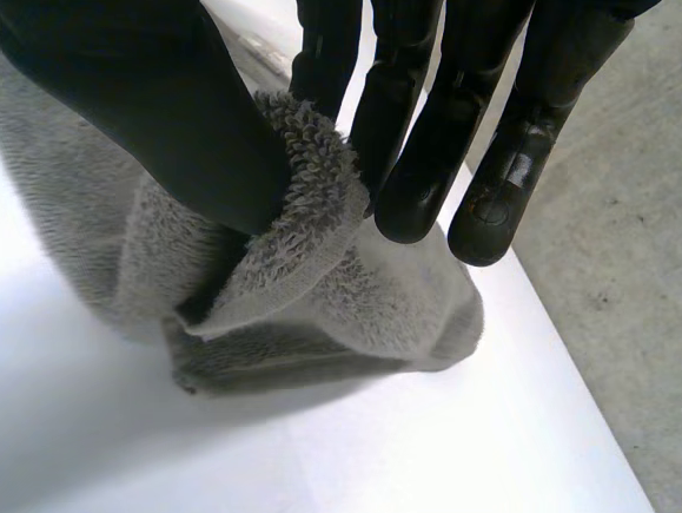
The distance between the lens and the spot at (643, 113) is 610 mm.
The actual distance between the spot at (643, 113) and the spot at (590, 193) is close to 119 mm.
The direct distance between the spot at (669, 57) and the spot at (541, 211) works out to 247 mm.
